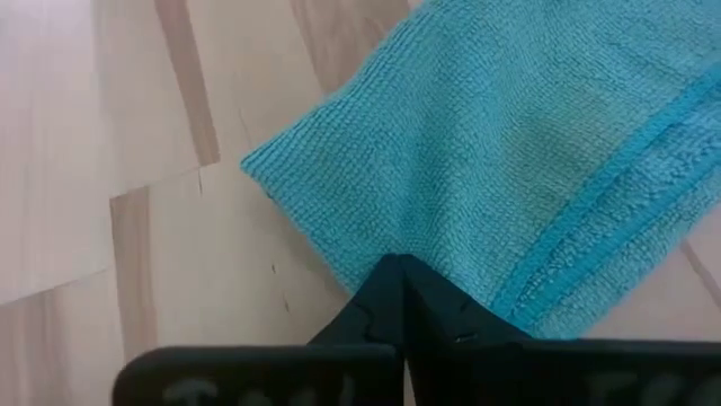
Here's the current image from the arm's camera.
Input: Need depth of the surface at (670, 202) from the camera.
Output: Roughly 10.9 cm from the viewpoint.
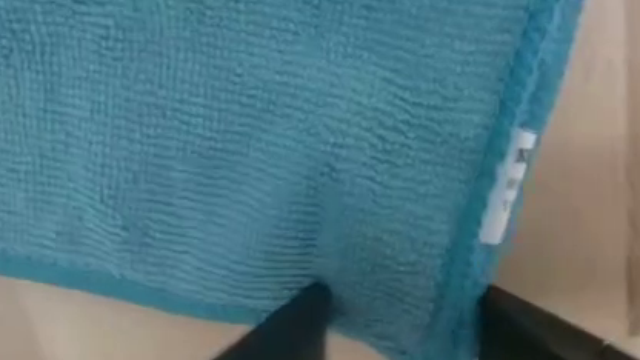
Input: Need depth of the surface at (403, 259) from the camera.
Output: Roughly 9.2 cm from the viewpoint.
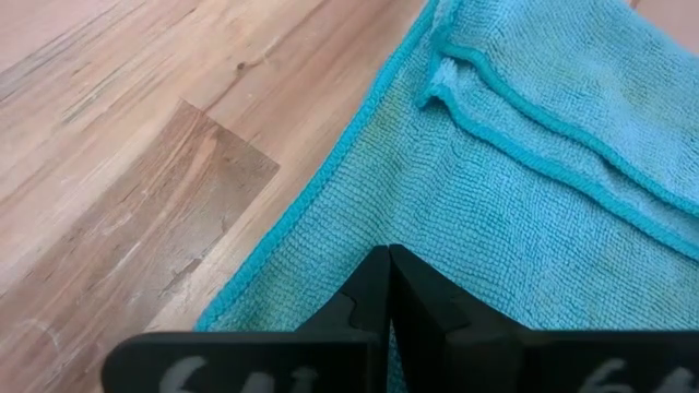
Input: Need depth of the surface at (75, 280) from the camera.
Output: Roughly 9.5 cm from the viewpoint.
